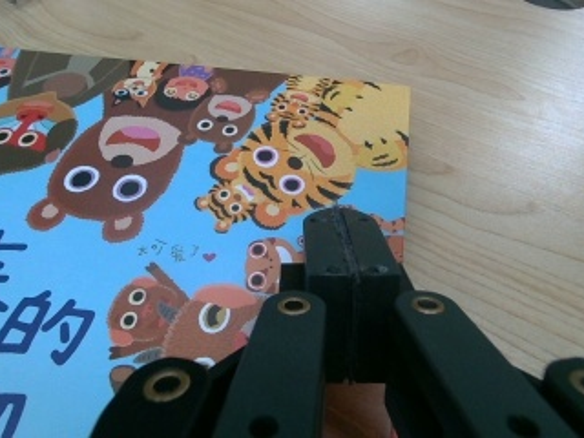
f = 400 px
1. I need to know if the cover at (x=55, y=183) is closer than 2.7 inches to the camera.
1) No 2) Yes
1
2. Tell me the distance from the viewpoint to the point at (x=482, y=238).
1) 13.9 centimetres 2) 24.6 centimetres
1
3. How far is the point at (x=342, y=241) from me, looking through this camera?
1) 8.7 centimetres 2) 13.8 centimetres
1
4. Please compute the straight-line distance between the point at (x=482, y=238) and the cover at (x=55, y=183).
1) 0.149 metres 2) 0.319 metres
1
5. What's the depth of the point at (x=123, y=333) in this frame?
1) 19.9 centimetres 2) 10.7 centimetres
2
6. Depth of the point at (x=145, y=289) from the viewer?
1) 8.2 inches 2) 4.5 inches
2
